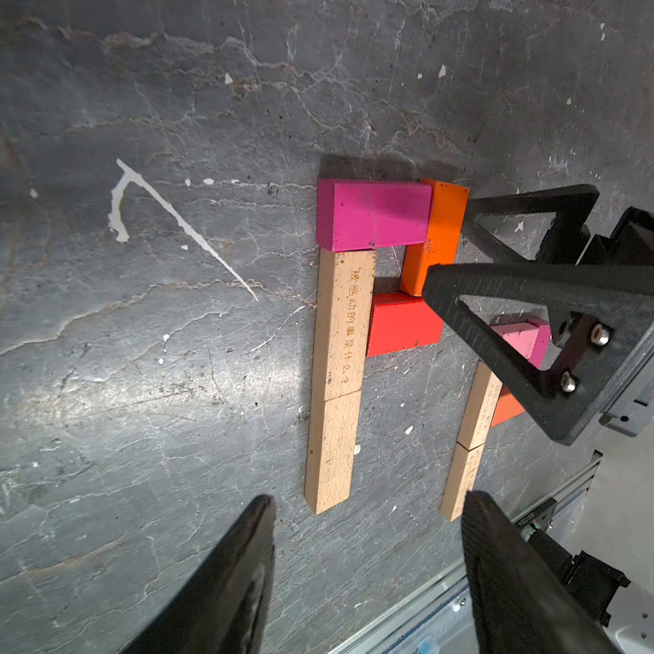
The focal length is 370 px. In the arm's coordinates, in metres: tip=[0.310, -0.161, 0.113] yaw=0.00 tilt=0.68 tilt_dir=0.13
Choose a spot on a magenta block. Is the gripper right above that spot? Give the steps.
Magenta block: at (373, 214)
Going straight down, the gripper lands at: (234, 362)
Error right in the image ≈ 0.068 m
Error up in the image ≈ 0.058 m
Image right, in the arm's axes = (cos(yaw), sin(yaw)) = (cos(0.00), sin(0.00)) = (1.000, 0.000)
Image up, in the arm's axes = (-sin(yaw), cos(yaw)) = (0.000, 1.000)
Move = error right × image right + error up × image up = 0.068 × (1.000, 0.000) + 0.058 × (0.000, 1.000) = (0.068, 0.058) m
New position = tip + move = (0.310, -0.161) + (0.068, 0.058) = (0.378, -0.103) m
Length of the move = √(0.068² + 0.058²) = 0.089 m
Lined up (within 0.02 m)? 0.089 ≥ 0.02, so no
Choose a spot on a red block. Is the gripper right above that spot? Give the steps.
Red block: at (401, 323)
Going straight down, the gripper lands at: (234, 362)
Error right in the image ≈ 0.090 m
Error up in the image ≈ -0.001 m
Image right, in the arm's axes = (cos(yaw), sin(yaw)) = (cos(0.00), sin(0.00)) = (1.000, 0.000)
Image up, in the arm's axes = (-sin(yaw), cos(yaw)) = (0.000, 1.000)
Move = error right × image right + error up × image up = 0.090 × (1.000, 0.000) + (-0.001) × (0.000, 1.000) = (0.090, -0.001) m
New position = tip + move = (0.310, -0.161) + (0.090, -0.001) = (0.400, -0.162) m
Length of the move = √(0.090² + (-0.001)²) = 0.090 m
Lined up (within 0.02 m)? 0.090 ≥ 0.02, so no
